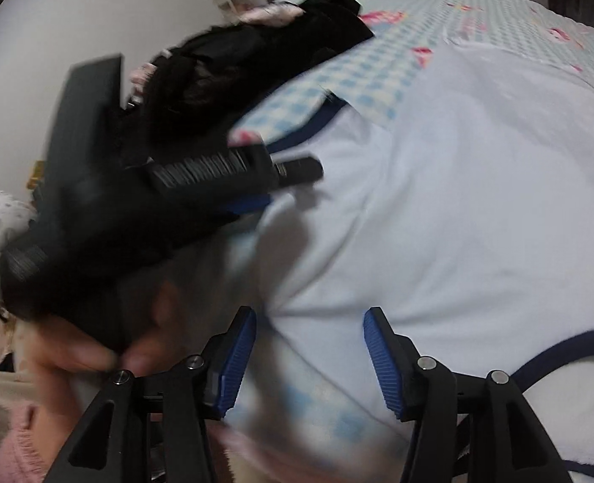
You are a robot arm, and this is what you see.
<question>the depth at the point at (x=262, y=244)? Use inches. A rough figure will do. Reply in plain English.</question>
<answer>The camera is separated from the point at (x=262, y=244) by 6 inches.</answer>
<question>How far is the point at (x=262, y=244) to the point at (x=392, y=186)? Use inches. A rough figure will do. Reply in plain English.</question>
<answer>The direct distance between the point at (x=262, y=244) and the point at (x=392, y=186) works out to 3 inches.</answer>
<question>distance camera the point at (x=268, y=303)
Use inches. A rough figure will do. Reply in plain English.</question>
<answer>The distance from the camera to the point at (x=268, y=303) comes out to 5 inches.</answer>
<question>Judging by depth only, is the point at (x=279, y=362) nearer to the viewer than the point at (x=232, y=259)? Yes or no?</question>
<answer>yes</answer>
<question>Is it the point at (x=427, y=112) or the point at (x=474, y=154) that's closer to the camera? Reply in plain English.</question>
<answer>Of the point at (x=427, y=112) and the point at (x=474, y=154), the one in front from the camera's view is the point at (x=474, y=154).</answer>
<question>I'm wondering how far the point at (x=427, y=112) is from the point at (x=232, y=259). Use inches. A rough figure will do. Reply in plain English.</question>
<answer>The vector from the point at (x=232, y=259) to the point at (x=427, y=112) has a length of 7 inches.</answer>
